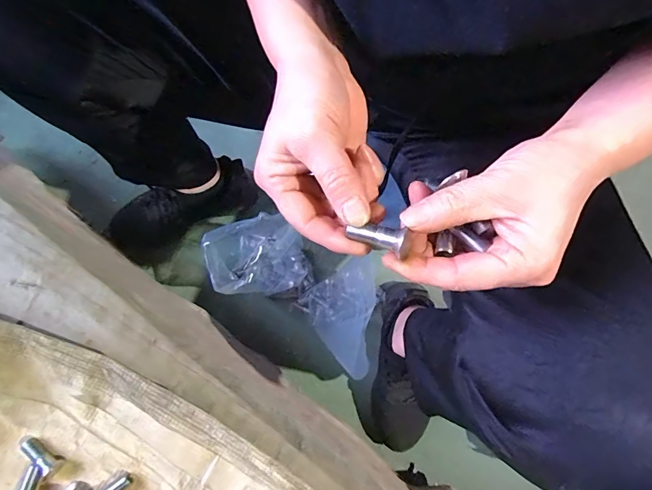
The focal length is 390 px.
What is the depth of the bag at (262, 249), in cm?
62.5
